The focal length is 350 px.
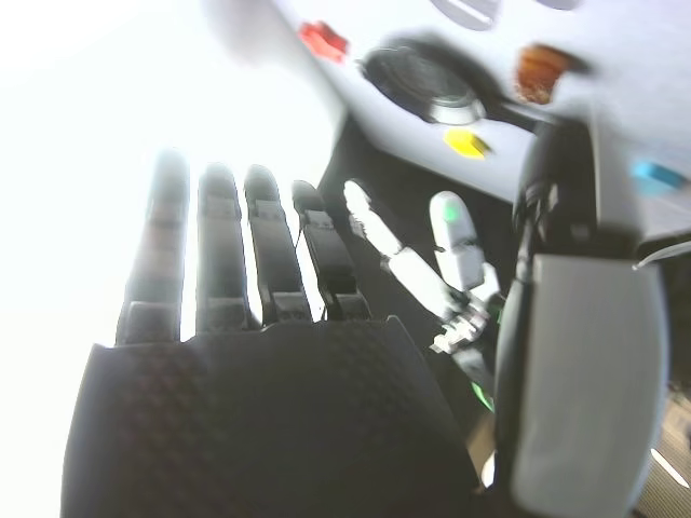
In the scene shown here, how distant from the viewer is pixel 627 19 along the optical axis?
199mm

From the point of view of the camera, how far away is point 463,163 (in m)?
0.607

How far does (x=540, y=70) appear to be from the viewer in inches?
10.55

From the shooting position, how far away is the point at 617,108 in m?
0.279

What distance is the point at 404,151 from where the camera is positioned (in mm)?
709

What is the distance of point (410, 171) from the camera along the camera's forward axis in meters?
0.769

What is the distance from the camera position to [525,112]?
0.361 metres

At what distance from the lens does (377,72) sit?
16.25 inches

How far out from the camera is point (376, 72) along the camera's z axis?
1.359ft
